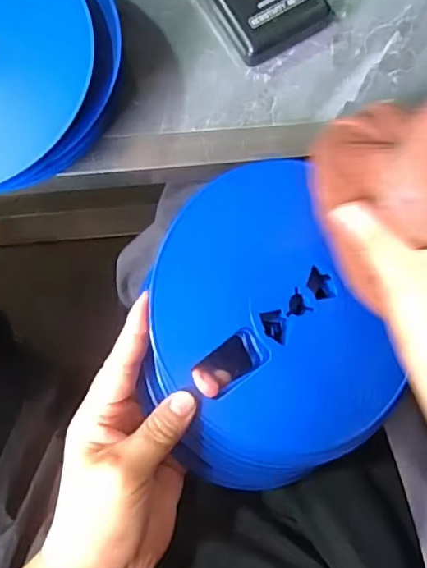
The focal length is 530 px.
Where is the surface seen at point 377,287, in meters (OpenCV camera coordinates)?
(0.091, 0.002, 0.290)

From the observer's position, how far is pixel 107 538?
10.77 inches

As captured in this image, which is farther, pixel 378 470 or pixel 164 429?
pixel 378 470

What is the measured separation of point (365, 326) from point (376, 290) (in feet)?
0.126

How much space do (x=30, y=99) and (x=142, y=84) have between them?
9.3 cm

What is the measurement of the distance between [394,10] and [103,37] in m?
0.218

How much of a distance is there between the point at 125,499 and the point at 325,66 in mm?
311

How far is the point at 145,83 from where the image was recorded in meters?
0.369

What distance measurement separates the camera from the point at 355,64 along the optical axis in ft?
1.227

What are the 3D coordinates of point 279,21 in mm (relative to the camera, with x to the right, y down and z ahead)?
(45, -180, 353)

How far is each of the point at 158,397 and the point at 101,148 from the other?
0.568 feet

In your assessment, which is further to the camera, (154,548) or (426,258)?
(154,548)

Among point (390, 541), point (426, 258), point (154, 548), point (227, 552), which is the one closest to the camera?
point (426, 258)

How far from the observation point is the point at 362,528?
1.165 feet

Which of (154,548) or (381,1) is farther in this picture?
(381,1)

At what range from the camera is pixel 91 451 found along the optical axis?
0.291 meters

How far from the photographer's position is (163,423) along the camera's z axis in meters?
0.297

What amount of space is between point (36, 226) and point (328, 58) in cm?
77.0

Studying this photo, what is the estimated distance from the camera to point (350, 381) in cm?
33.3

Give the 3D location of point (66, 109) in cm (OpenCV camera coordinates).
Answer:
(-8.5, -10.1, 30.2)

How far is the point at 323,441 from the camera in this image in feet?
1.113

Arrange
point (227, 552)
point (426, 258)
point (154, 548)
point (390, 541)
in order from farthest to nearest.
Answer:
point (390, 541), point (227, 552), point (154, 548), point (426, 258)

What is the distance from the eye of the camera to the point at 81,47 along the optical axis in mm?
305
